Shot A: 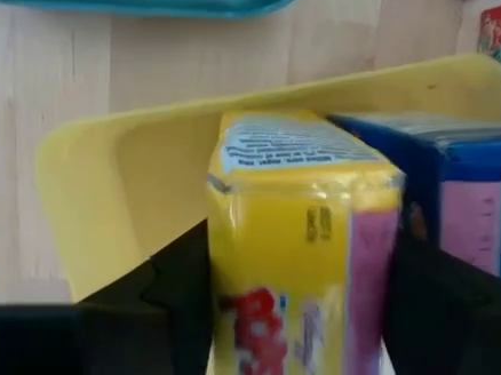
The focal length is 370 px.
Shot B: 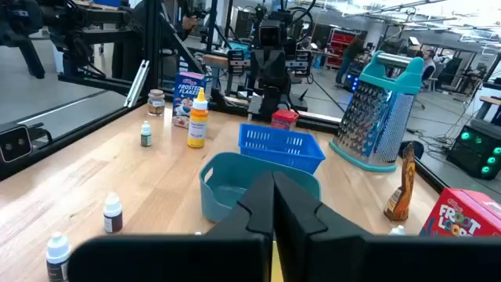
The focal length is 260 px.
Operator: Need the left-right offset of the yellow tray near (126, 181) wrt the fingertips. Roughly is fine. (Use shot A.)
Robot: I'd say 8 cm left.
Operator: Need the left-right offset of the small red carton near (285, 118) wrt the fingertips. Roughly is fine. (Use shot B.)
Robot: It comes to 6 cm right.
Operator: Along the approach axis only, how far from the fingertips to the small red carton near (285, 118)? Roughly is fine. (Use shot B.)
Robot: I'd say 42 cm.
